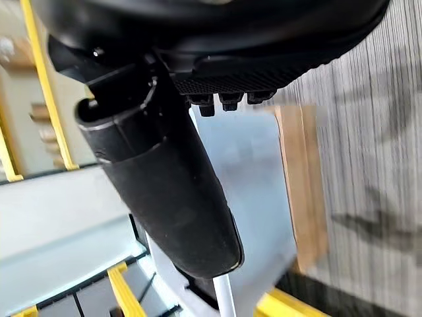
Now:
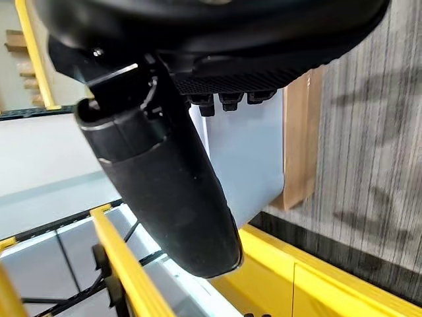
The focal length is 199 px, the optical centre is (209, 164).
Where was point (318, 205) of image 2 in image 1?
[335, 259]
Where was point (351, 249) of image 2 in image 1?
[374, 305]
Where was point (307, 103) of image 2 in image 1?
[306, 165]
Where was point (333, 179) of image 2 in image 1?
[345, 233]
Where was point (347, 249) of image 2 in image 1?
[370, 306]
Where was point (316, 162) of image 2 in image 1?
[325, 216]
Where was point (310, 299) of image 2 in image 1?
out of view
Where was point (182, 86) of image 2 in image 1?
on the gripper
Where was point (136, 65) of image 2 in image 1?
on the gripper
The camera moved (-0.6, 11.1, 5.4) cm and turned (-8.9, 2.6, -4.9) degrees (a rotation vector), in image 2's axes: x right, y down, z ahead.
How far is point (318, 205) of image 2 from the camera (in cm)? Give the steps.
In image 1: (335, 259)
Lens distortion: small
With the camera's turn undone = (335, 259) rotated by (8.9, -2.6, 4.9) degrees = (309, 231)
Shift in y = 231 - 205 = 26 px
Pixels from centre = 231 - 164 = 67 px
Depth = (focal length * move down - pixels from centre * move ahead) / shift = (199 * 11.1 - 67 * 5.4) / 26 = (2208.9 - 361.8) / 26 = 1847.1 / 26 = 71.0 cm
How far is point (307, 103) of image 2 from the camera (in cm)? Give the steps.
In image 1: (306, 165)
Lens distortion: small
With the camera's turn undone = (306, 165) rotated by (8.9, -2.6, 4.9) degrees = (297, 142)
Shift in y = 142 - 103 = 39 px
Pixels from centre = 142 - 164 = -22 px
Depth = (focal length * move down - pixels from centre * move ahead) / shift = (199 * 11.1 - (-22) * 5.4) / 39 = (2208.9 - (-118.8)) / 39 = 2327.7 / 39 = 59.7 cm
